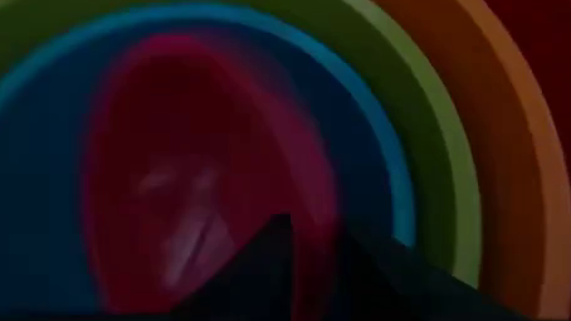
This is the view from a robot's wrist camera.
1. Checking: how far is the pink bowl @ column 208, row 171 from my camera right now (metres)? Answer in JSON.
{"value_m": 0.14}
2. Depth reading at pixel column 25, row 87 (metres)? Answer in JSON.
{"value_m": 0.14}
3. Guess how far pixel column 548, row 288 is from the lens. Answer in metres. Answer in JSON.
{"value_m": 0.11}
